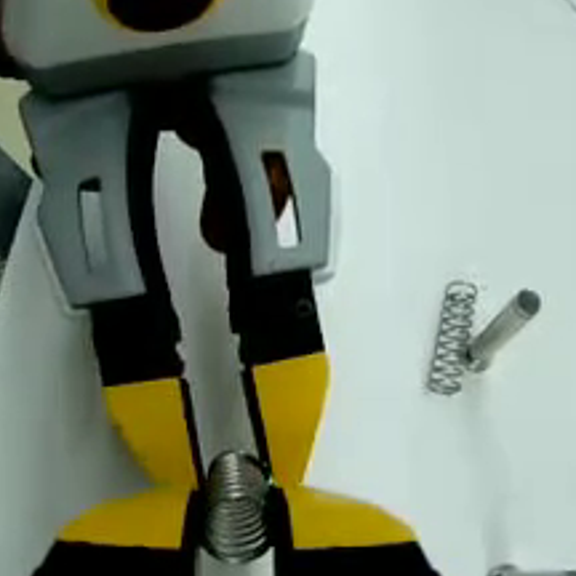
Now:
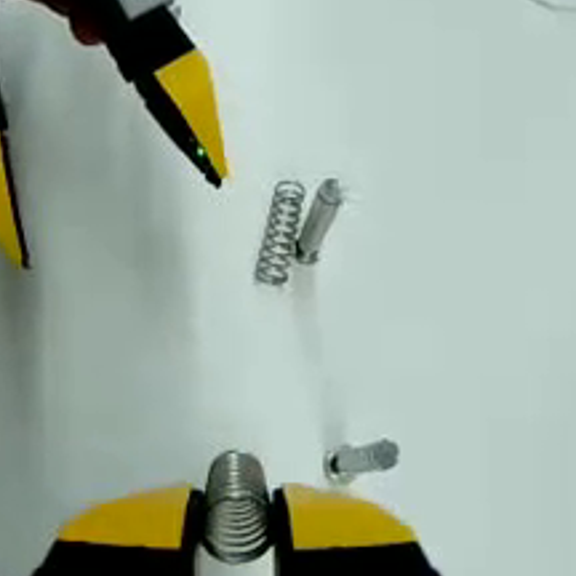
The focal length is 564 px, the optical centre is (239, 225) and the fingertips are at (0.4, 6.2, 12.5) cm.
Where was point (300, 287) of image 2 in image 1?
[470, 397]
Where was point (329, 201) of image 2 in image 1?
[521, 313]
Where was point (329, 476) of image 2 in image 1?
out of view
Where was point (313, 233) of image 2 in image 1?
[491, 341]
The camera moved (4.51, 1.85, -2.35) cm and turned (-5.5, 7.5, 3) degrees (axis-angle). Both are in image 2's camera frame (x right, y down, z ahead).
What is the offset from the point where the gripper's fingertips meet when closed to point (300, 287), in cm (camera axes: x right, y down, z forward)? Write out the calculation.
Same point in image 1: (470, 397)
Lens distortion: too large to triangulate
Depth by eye ≈ 26.8 cm
Right of the camera = (x - centre x) * depth / focal length = (300 - 239) * 26.8 / 564 = 2.9 cm
Down from the camera = (y - centre y) * depth / focal length = (287 - 225) * 26.8 / 564 = 2.9 cm
Offset = (right, down, depth) - fingertips = (2.9, 2.9, 26.8) - (0.4, 6.2, 12.5) = (2.5, -3.3, 14.3) cm
If I closed now, would that point be between the fingertips? no
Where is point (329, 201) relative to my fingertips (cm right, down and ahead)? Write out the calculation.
Same point in image 1: (521, 313)
Lens distortion: too large to triangulate
Depth by eye ≈ 22.6 cm
Right of the camera = (x - centre x) * depth / focal length = (329 - 239) * 22.6 / 564 = 3.6 cm
Down from the camera = (y - centre y) * depth / focal length = (201 - 225) * 22.6 / 564 = -1.0 cm
Offset = (right, down, depth) - fingertips = (3.6, -1.0, 22.6) - (0.4, 6.2, 12.5) = (3.2, -7.2, 10.1) cm
If I closed now, would that point be between the fingertips? no
